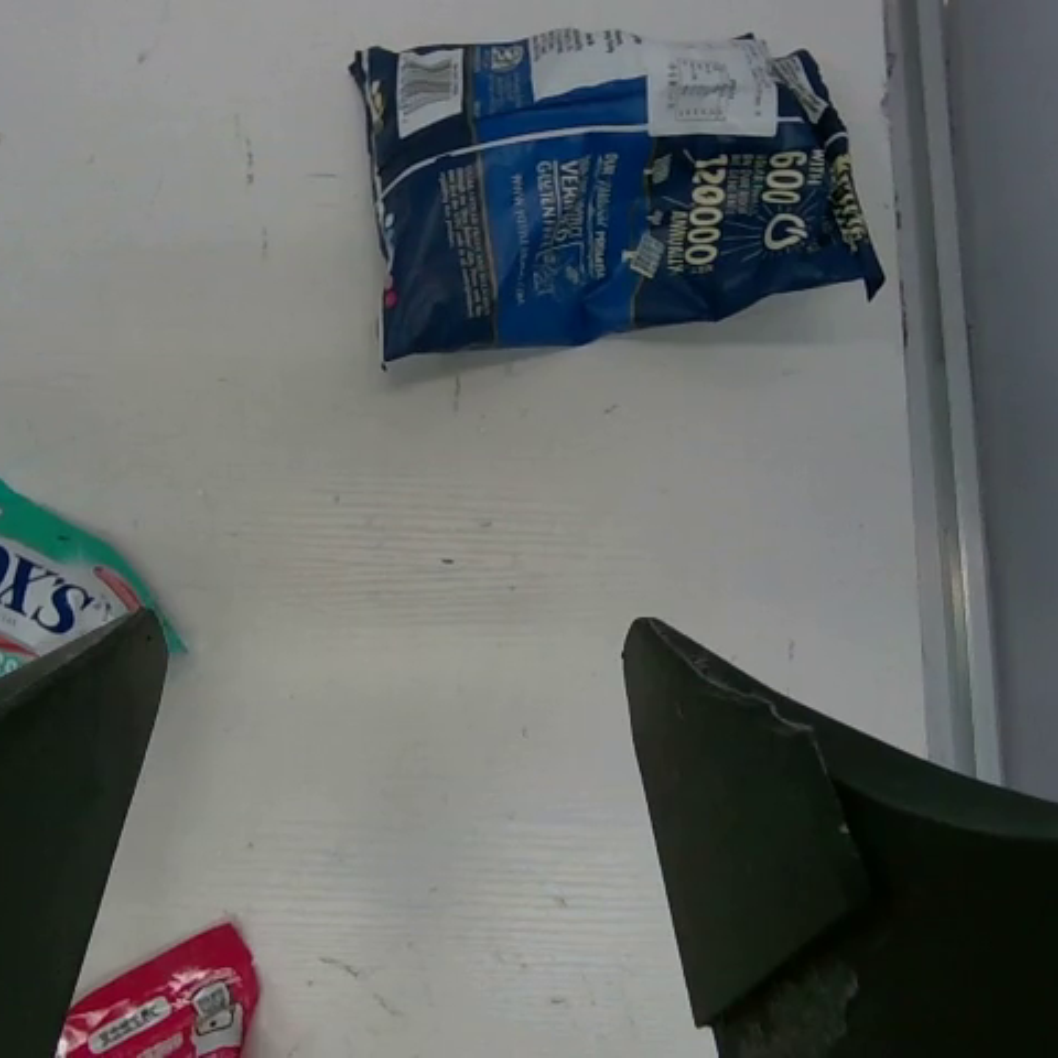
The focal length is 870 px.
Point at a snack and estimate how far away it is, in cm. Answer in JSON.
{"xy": [186, 1003], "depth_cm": 32.5}
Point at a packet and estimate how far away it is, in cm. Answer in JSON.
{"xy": [583, 186], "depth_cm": 31.7}
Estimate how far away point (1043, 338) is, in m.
0.34
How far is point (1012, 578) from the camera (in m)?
0.34
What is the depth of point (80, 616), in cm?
30.5
